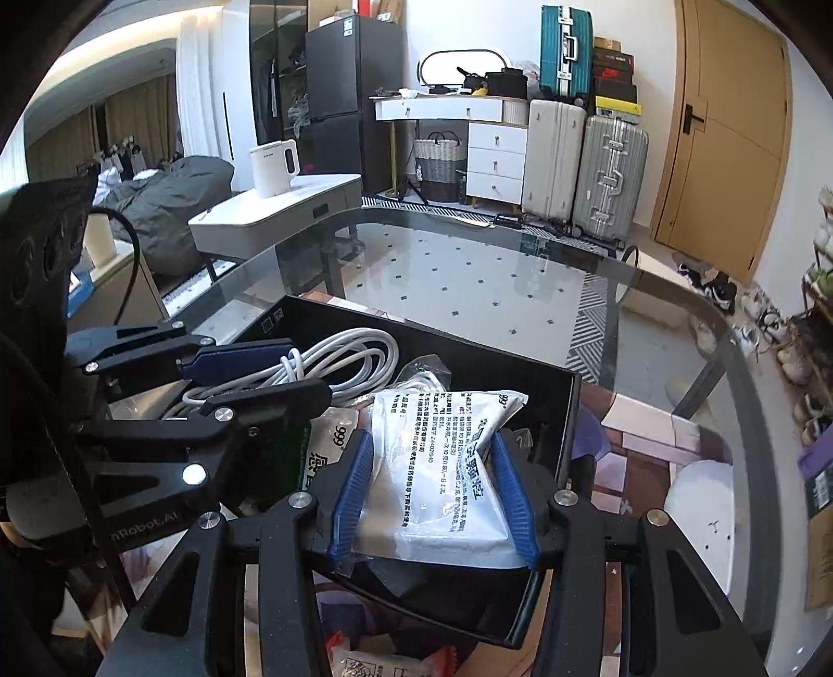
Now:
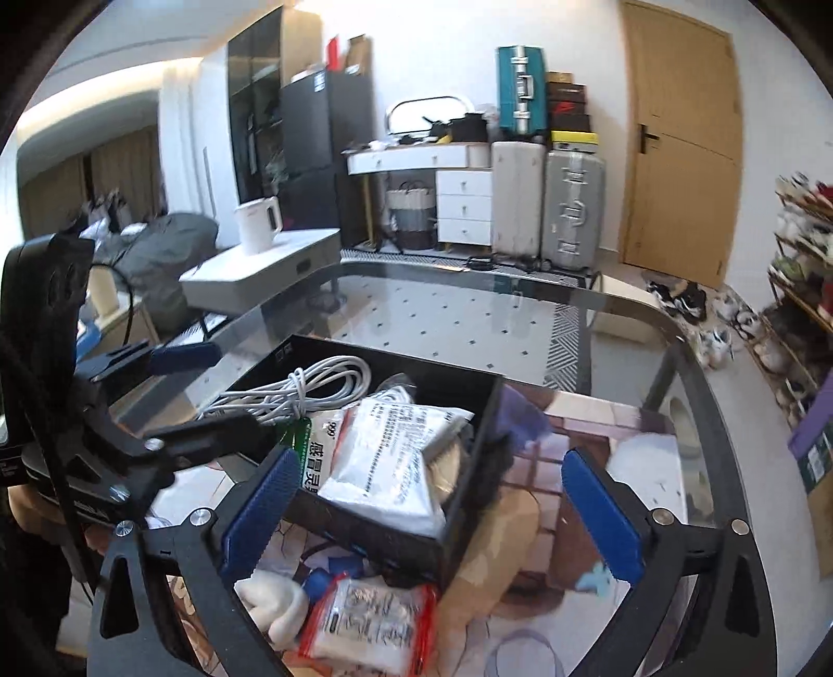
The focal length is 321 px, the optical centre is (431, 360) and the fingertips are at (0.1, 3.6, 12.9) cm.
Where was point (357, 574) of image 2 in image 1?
[358, 631]
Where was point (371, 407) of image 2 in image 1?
[392, 400]
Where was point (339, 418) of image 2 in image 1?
[350, 420]
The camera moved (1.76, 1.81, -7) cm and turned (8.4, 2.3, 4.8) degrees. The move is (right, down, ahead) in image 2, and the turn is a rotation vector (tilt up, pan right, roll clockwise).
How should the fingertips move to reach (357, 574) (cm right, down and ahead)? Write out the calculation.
Match in image 1: (358, 631)
Lens distortion: too large to triangulate
Depth ≈ 16.1 cm
Right of the camera ≈ -4.5 cm
Down from the camera ≈ 13.1 cm
Offset = (right, down, depth) - fingertips = (-4.5, 13.1, 16.1) - (0.1, 3.6, 12.9) = (-4.6, 9.5, 3.2) cm
Between the fingers? no
